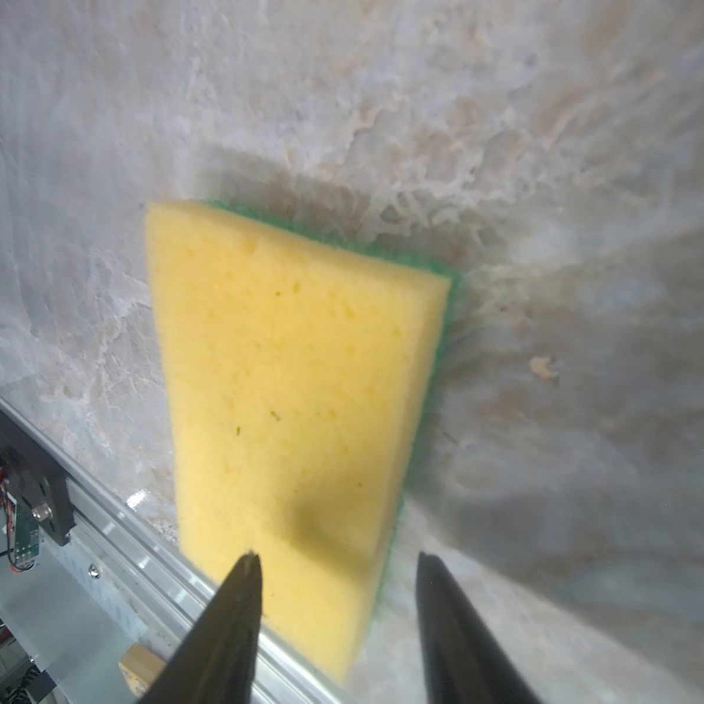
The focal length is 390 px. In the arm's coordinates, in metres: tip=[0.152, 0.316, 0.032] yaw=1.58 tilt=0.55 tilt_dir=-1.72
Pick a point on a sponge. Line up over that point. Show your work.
Sponge: at (299, 328)
Spot straight below the gripper: (355, 563)
Gap right in the picture ≈ -0.013 m
Gap up in the picture ≈ 0.056 m
Picture right, in the arm's axes = (cos(yaw), sin(yaw)) = (cos(1.58), sin(1.58)) = (-0.009, 1.000)
Picture up, in the arm's axes = (-sin(yaw), cos(yaw)) = (-1.000, -0.009)
Move = gap right * picture right + gap up * picture up = -0.013 * (-0.009, 1.000) + 0.056 * (-1.000, -0.009) = (-0.056, -0.014) m
Goal = tip + move = (0.152, 0.316) + (-0.056, -0.014) = (0.096, 0.302) m
Distance to move = sqrt((-0.056)^2 + (-0.014)^2) = 0.058 m
Lined up to begin with (within 0.02 m)? 0.058 >= 0.02, so no
